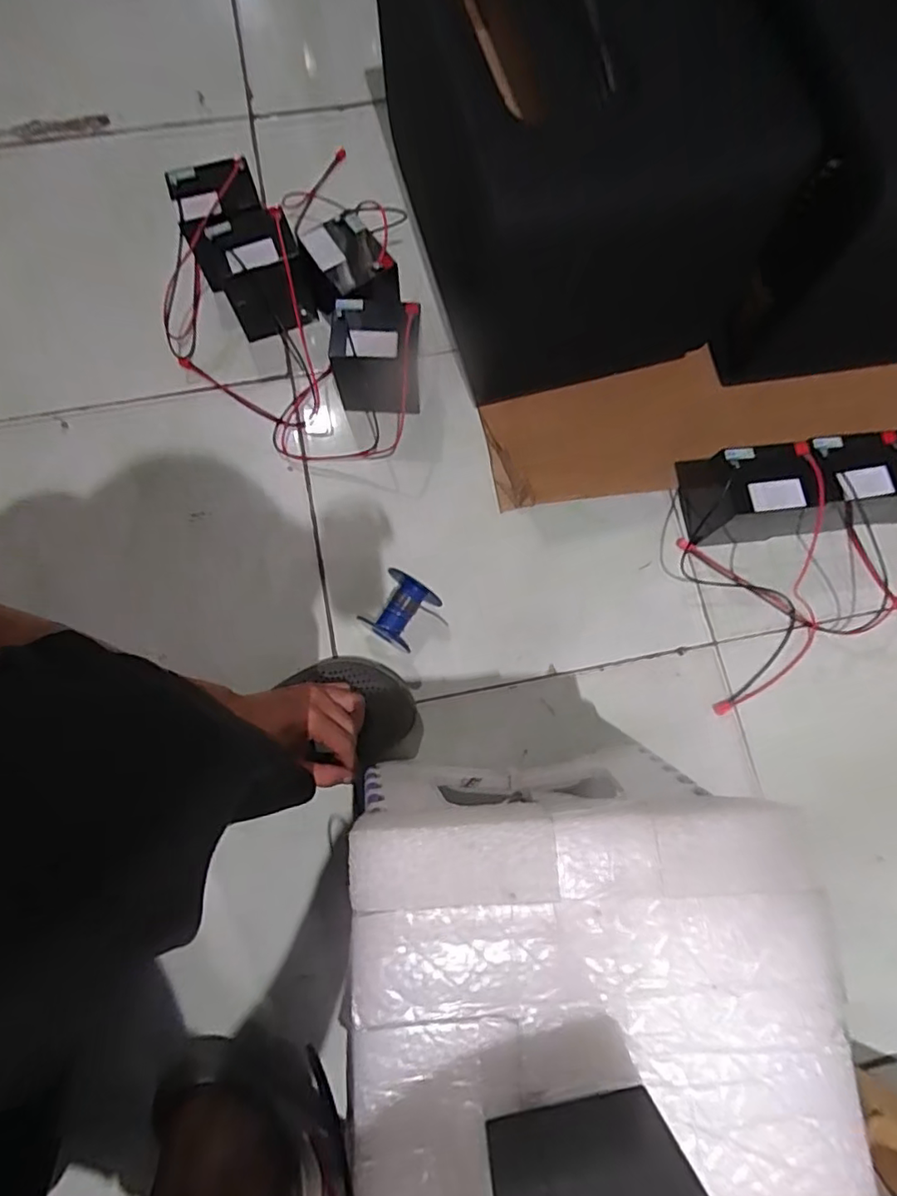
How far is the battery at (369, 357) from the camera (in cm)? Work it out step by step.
Endpoints: (374, 301), (375, 414)
Physical size ≈ 12.3 cm
Size in pixels = sqrt((375 - 374)^2 + (414 - 301)^2) = 113 px
Focal length ≈ 570 px
Depth = focal length * physical size / size in pixels = 570 * 12.3 / 113 = 62.0 cm
